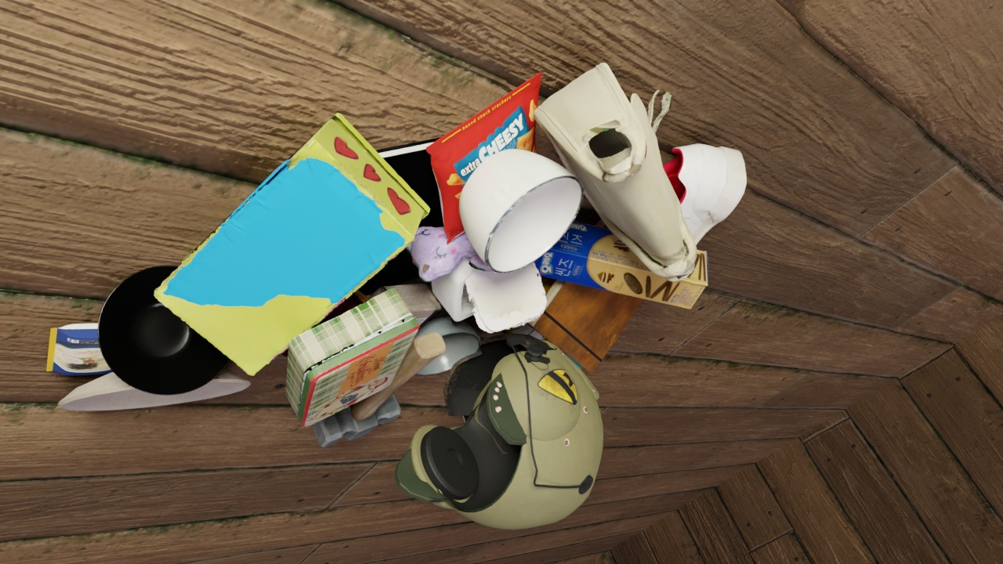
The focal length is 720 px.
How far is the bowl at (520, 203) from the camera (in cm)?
66.4
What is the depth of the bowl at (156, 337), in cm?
70.6
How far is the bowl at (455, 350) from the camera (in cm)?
96.5
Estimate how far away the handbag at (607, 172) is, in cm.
67.7
